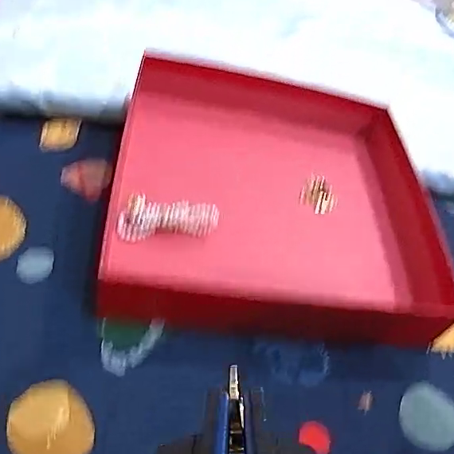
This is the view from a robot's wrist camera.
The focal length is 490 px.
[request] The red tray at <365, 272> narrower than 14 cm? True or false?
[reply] False
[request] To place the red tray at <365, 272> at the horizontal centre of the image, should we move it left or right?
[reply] Left
